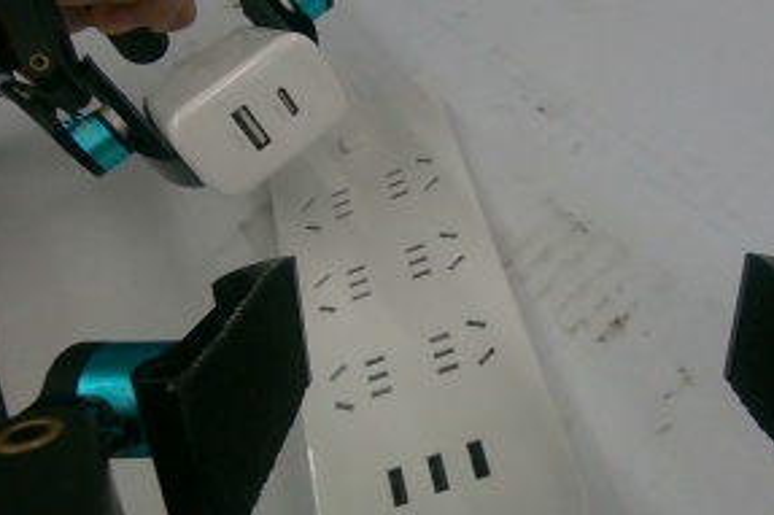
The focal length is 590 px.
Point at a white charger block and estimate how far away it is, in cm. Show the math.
Position in the image: (246, 101)
Endpoints: (182, 154), (317, 46)
Span in pixels = sqrt((317 - 182)^2 + (154 - 46)^2) = 173 px
True span: about 4.7 cm
Distance = focal length * true span / span in pixels = 590 * 4.7 / 173 = 16.0 cm
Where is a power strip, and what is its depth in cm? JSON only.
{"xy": [446, 478], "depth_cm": 18.8}
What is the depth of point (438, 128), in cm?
26.0
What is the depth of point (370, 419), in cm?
20.3
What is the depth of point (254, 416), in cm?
8.9
